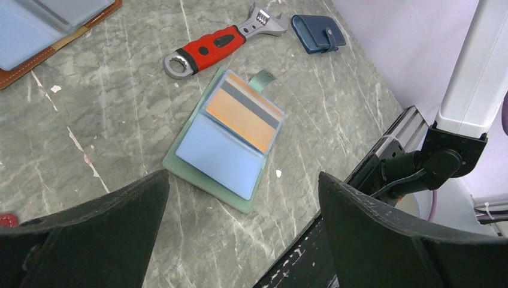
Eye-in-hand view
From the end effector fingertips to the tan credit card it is 168mm.
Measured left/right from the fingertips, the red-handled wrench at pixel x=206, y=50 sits 53mm left.
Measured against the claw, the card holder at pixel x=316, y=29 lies right.
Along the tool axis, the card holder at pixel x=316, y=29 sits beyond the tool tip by 373mm.
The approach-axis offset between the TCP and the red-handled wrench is 208mm.
